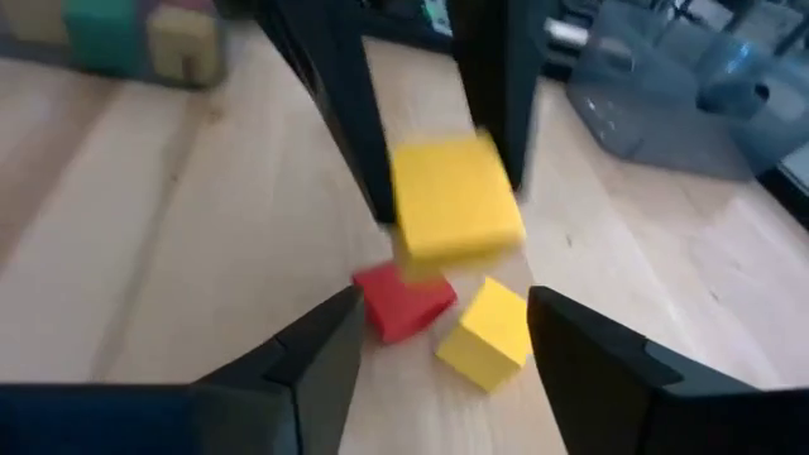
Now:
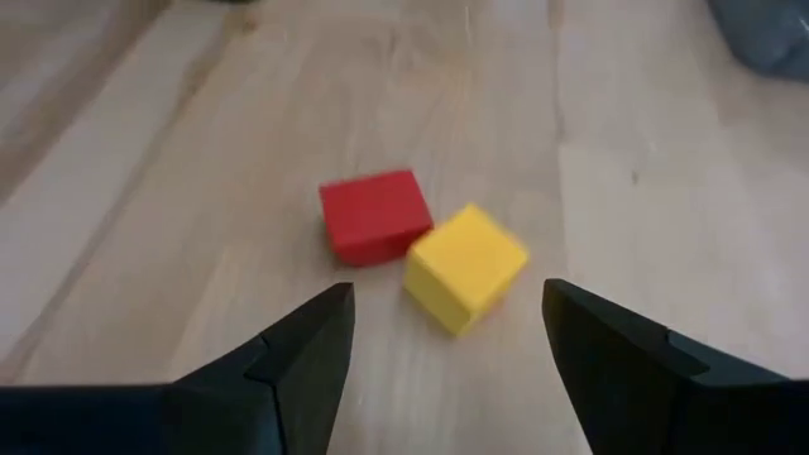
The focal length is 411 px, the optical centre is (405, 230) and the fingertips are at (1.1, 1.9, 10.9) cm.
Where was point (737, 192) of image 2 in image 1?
[634, 246]
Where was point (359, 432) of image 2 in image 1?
out of view
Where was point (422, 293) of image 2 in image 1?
[456, 359]
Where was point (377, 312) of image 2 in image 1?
[418, 381]
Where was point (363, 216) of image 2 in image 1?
[400, 296]
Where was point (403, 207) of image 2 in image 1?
[433, 285]
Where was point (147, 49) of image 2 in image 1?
[110, 134]
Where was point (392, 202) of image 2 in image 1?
[420, 281]
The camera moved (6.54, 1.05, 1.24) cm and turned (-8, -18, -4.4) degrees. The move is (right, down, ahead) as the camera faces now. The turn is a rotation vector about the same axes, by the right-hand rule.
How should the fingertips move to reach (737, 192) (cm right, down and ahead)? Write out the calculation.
In image 1: (634, 246)
Lens distortion: small
Without the rotation = (634, 246) rotated by (8, 18, 4.4) degrees = (848, 213)
Disparity in x = 848 - 737 = 111 px
Pixels from centre = 848 - 405 = 443 px
Depth = (focal length * move right - pixels from centre * move ahead) / disparity = (411 * 6.54 - 443 * 1.24) / 111 = (2687.94 - 549.32) / 111 = 2138.62 / 111 = 19.3 cm
Right of the camera ≈ 15.8 cm
Down from the camera ≈ -1.8 cm
Offset = (right, down, depth) - fingertips = (15.8, -1.8, 19.3) - (1.1, 1.9, 10.9) = (14.7, -3.7, 8.4) cm
Between the fingers? no
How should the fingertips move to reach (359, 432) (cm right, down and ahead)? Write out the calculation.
In image 1: out of view, so can't triangulate
Depth by eye ≈ 13.2 cm
Right of the camera = (x - centre x) * depth / focal length = (359 - 405) * 13.2 / 411 = -1.5 cm
Down from the camera = (y - centre y) * depth / focal length = (432 - 230) * 13.2 / 411 = 6.5 cm
Offset = (right, down, depth) - fingertips = (-1.5, 6.5, 13.2) - (1.1, 1.9, 10.9) = (-2.6, 4.6, 2.3) cm
Between the fingers? no
